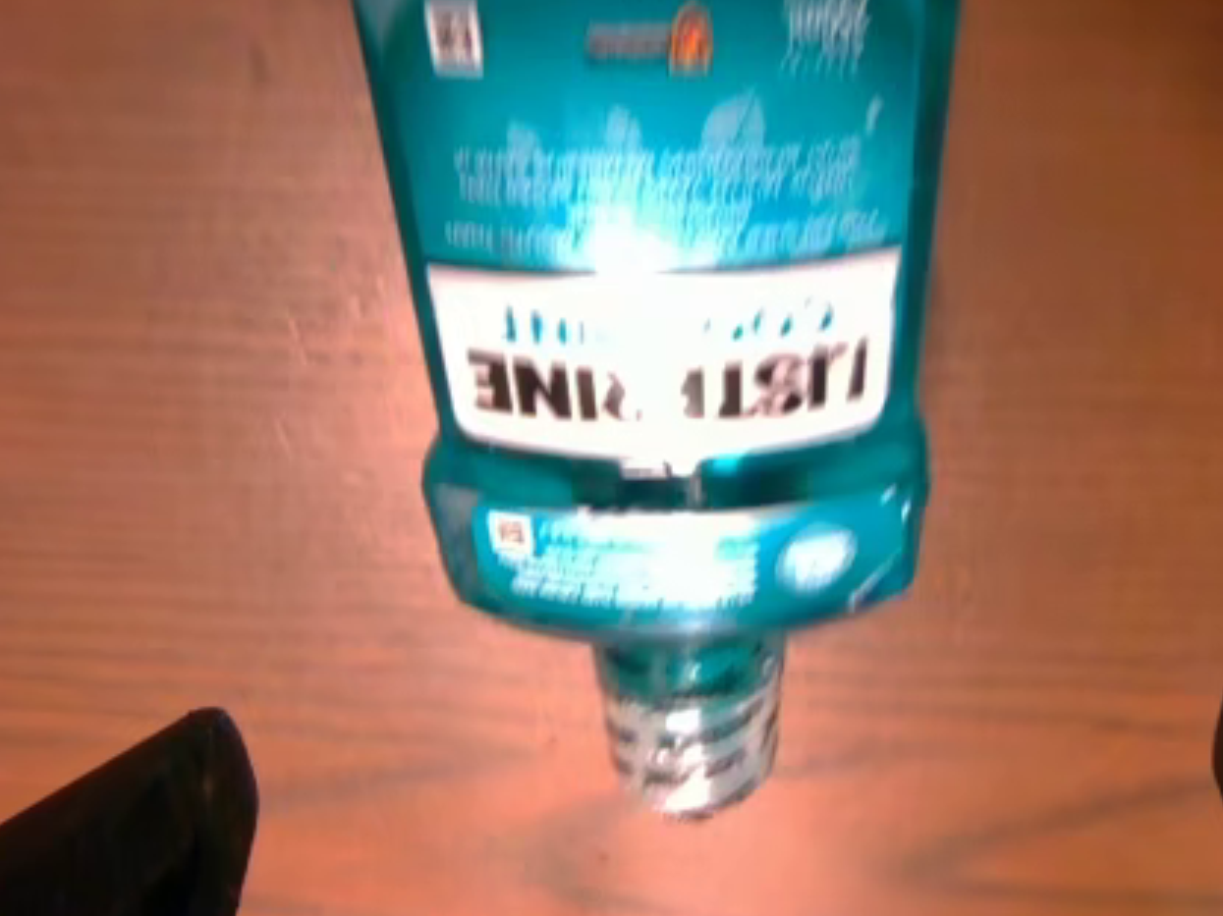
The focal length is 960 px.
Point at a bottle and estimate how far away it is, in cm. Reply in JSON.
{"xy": [658, 57], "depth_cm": 9.1}
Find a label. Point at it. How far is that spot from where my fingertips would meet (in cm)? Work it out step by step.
Where the fingertips would meet: pixel (702, 771), depth ≈ 9.5 cm
Label: pixel (670, 369), depth ≈ 10.8 cm
Ahead = object depth − fingertip depth = 10.8 − 9.5 = 1.3 cm
Right of the fingertips ≈ -0.4 cm
Down from the fingertips ≈ -4.1 cm
Straight-line distance = √(ahead² + right² + down²) = √(1.3² + (-0.4)² + (-4.1)²) = 4.3 cm
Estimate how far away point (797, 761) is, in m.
0.213
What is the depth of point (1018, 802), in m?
0.225
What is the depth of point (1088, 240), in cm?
14.8
